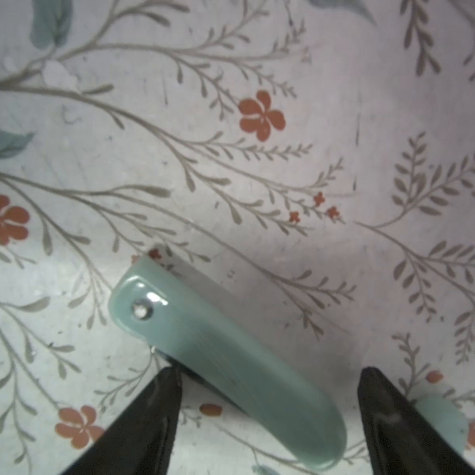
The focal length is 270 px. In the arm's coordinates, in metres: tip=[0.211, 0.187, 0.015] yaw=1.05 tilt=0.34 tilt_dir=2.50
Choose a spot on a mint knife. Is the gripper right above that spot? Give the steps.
Mint knife: at (221, 362)
Where the gripper would land: (271, 384)
Error right in the picture ≈ -0.018 m
Error up in the picture ≈ 0.011 m
Picture right, in the arm's axes = (cos(yaw), sin(yaw)) = (cos(1.05), sin(1.05)) = (0.498, 0.867)
Picture up, in the arm's axes = (-sin(yaw), cos(yaw)) = (-0.867, 0.498)
Move = error right × picture right + error up × picture up = -0.018 × (0.498, 0.867) + 0.011 × (-0.867, 0.498) = (-0.019, -0.010) m
Goal = tip + move = (0.211, 0.187) + (-0.019, -0.010) = (0.192, 0.177) m
Length of the move = √((-0.019)² + (-0.010)²) = 0.021 m
Lined up (within 0.02 m)? 0.021 ≥ 0.02, so no
